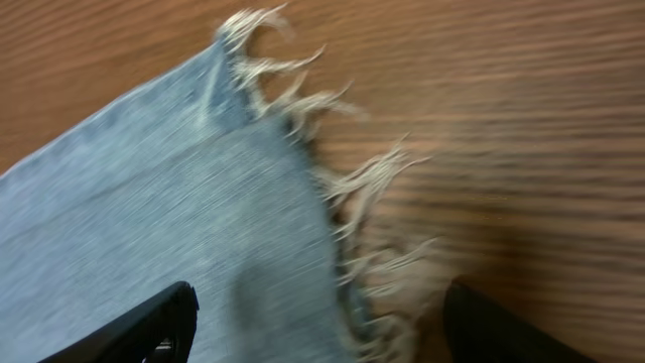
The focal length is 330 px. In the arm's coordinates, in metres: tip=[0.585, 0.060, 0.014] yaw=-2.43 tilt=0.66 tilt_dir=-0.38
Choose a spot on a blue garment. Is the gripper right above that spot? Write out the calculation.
Blue garment: at (164, 197)
Spot straight below the gripper: (339, 288)
Error right in the picture ≈ -0.084 m
Error up in the picture ≈ 0.034 m
Picture right, in the arm's axes = (cos(yaw), sin(yaw)) = (cos(-2.43), sin(-2.43)) = (-0.757, -0.653)
Picture up, in the arm's axes = (-sin(yaw), cos(yaw)) = (0.653, -0.757)
Move = error right × picture right + error up × picture up = -0.084 × (-0.757, -0.653) + 0.034 × (0.653, -0.757) = (0.086, 0.029) m
Goal = tip + move = (0.585, 0.060) + (0.086, 0.029) = (0.671, 0.089) m
Length of the move = √(0.086² + 0.029²) = 0.091 m
Lined up (within 0.02 m)? 0.091 ≥ 0.02, so no
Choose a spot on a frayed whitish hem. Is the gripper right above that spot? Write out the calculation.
Frayed whitish hem: at (384, 346)
Spot straight below the gripper: (339, 288)
Error right in the picture ≈ 0.015 m
Error up in the picture ≈ -0.017 m
Picture right, in the arm's axes = (cos(yaw), sin(yaw)) = (cos(-2.43), sin(-2.43)) = (-0.757, -0.653)
Picture up, in the arm's axes = (-sin(yaw), cos(yaw)) = (0.653, -0.757)
Move = error right × picture right + error up × picture up = 0.015 × (-0.757, -0.653) + (-0.017) × (0.653, -0.757) = (-0.022, 0.003) m
Goal = tip + move = (0.585, 0.060) + (-0.022, 0.003) = (0.563, 0.063) m
Length of the move = √((-0.022)² + 0.003²) = 0.022 m
Lined up (within 0.02 m)? 0.022 ≥ 0.02, so no
